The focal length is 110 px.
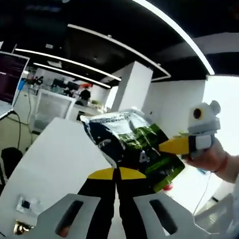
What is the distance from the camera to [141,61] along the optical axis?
3208mm

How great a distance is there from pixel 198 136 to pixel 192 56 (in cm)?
296.0

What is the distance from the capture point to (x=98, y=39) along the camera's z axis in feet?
8.25

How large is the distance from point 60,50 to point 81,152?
4551mm

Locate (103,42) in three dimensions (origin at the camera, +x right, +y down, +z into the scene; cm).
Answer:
(-46.6, -228.1, 267.2)

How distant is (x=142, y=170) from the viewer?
0.455ft

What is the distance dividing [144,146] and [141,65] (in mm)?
3493

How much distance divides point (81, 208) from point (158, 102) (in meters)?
3.93

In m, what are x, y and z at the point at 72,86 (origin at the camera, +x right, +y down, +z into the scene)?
(-2.124, -1.520, 4.558)

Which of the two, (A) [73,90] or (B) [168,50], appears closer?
(B) [168,50]

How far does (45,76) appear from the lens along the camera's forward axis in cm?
428.5

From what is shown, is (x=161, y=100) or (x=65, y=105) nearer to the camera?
(x=65, y=105)

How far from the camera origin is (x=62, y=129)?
0.74 meters

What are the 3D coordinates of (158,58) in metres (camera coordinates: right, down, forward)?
(1.157, -1.773, 2.717)

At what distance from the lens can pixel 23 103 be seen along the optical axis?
5.815 ft

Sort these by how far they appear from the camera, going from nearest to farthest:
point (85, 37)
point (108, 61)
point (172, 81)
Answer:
point (85, 37) → point (172, 81) → point (108, 61)

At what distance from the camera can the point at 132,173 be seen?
0.292ft

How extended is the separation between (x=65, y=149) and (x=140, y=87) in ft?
10.09

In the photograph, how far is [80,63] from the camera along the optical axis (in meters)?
4.31

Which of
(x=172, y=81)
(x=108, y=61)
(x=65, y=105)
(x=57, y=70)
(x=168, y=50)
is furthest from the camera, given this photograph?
(x=57, y=70)

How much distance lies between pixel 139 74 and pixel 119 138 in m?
3.35

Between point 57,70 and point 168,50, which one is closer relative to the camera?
point 168,50

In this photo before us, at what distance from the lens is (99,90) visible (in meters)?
5.34
